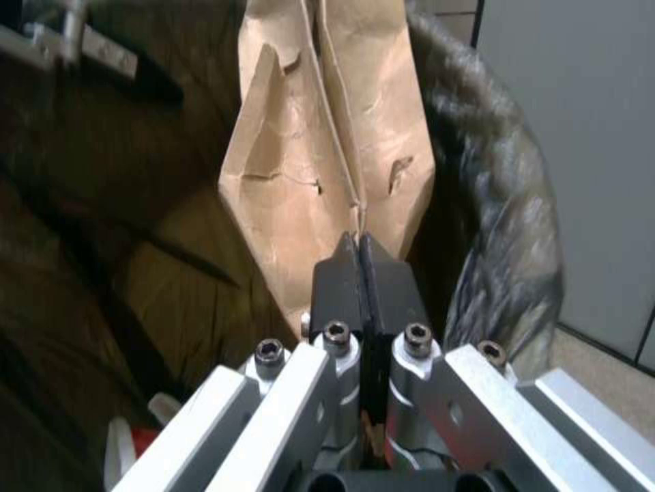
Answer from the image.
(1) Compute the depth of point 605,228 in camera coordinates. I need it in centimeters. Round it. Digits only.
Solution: 83
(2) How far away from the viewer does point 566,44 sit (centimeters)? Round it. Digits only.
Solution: 84
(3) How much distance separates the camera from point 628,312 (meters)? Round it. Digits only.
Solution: 0.82
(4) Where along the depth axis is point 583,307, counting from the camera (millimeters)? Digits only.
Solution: 889
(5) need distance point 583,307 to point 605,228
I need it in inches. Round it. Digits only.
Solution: 7
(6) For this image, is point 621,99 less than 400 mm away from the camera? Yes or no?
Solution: No
